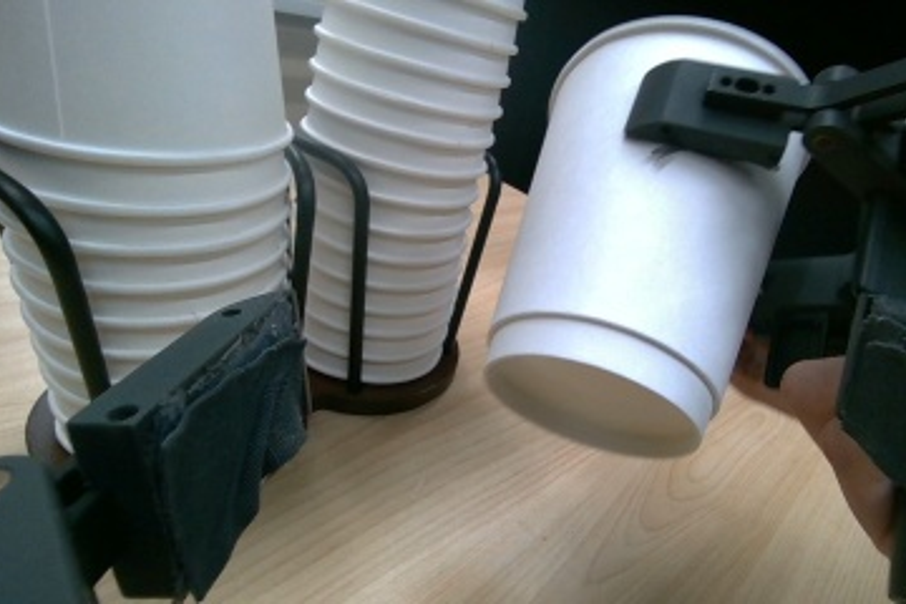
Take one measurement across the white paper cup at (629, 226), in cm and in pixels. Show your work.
Real size ≈ 6.5 cm
Edges: (530, 201), (766, 262)
Apparent size = √((766 − 530)² + (262 − 201)²) = 244 px
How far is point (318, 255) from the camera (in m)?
0.250
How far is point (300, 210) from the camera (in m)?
0.203
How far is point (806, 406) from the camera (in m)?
0.154
